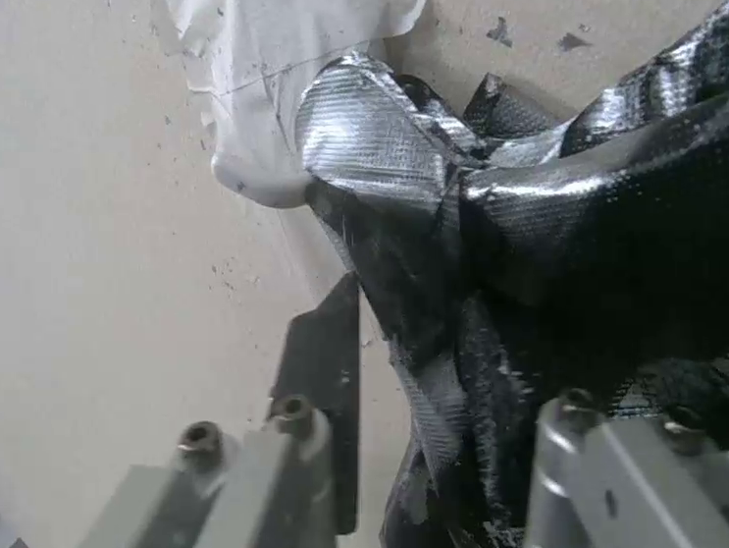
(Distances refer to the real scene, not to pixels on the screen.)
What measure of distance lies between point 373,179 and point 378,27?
0.145ft

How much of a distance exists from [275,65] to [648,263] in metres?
0.122

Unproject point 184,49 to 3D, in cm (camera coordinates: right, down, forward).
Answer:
(-7.6, -7.1, 20.3)

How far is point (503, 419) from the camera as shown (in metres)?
0.116

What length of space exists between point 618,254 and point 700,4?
5.3 centimetres

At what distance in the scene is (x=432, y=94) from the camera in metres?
0.139

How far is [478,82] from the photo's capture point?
144mm

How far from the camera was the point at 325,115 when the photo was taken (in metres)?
0.144

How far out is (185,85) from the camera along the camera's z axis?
213mm

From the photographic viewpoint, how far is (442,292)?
121mm

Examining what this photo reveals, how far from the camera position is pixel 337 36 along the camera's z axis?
15.1 cm

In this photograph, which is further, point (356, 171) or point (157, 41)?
point (157, 41)

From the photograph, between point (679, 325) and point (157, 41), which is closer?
point (679, 325)

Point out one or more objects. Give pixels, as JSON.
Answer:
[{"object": "trash bag", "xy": [493, 263]}]

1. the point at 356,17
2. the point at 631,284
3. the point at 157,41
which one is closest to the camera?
the point at 631,284

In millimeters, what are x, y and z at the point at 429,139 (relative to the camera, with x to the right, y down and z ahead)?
(16, -25, 118)

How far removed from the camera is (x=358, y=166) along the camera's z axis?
0.424 ft

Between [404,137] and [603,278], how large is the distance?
54 millimetres
